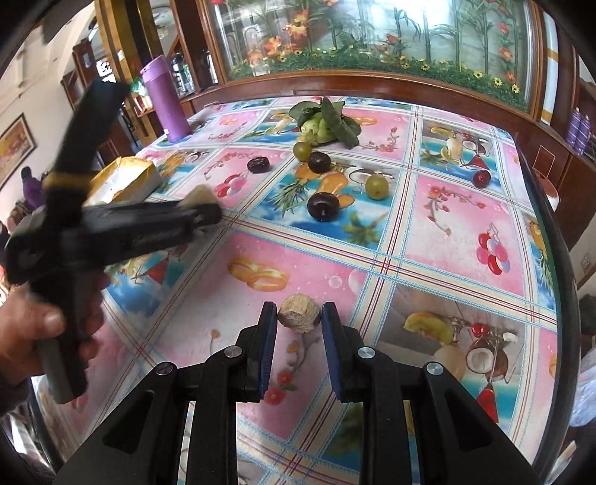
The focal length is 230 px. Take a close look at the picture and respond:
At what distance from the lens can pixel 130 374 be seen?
5.10 inches

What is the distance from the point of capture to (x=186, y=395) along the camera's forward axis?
0.205ft

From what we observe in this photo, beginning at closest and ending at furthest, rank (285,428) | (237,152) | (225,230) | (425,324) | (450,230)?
(285,428)
(425,324)
(450,230)
(225,230)
(237,152)

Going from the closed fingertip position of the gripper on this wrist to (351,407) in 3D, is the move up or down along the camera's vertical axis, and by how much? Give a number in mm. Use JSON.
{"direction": "down", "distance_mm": 54}

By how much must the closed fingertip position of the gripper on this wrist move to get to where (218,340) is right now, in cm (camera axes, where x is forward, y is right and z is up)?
(1.5, -5.6, -2.7)

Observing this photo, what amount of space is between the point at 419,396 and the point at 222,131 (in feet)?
1.60

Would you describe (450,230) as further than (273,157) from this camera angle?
No

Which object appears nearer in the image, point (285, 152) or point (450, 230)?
point (450, 230)

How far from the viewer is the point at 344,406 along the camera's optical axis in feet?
0.35

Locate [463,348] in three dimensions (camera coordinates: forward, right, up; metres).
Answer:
(0.110, 0.110, -0.065)

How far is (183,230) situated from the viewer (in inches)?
4.63

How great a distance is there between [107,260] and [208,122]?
1.687 ft

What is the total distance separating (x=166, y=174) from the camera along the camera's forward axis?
329 mm

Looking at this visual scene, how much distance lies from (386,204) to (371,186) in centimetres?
2.2

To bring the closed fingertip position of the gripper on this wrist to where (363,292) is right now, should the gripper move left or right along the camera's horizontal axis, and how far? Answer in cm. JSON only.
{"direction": "right", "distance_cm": 4.5}

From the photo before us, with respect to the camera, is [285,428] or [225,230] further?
[225,230]

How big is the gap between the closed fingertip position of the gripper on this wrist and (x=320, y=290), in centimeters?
3.4

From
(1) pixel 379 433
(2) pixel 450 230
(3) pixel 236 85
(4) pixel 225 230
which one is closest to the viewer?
(1) pixel 379 433

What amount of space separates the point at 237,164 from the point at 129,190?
16.4 cm

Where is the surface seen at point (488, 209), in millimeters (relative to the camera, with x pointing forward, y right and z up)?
(178, 206, 42)

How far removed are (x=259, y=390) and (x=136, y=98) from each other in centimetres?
231.3

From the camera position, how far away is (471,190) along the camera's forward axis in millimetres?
199

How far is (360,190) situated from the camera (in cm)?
22.1

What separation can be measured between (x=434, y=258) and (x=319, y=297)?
96 millimetres

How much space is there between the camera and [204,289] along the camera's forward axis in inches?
6.81

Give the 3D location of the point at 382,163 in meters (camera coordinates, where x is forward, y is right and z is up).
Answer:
(0.247, 0.104, 0.102)

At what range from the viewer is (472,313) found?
0.12 metres
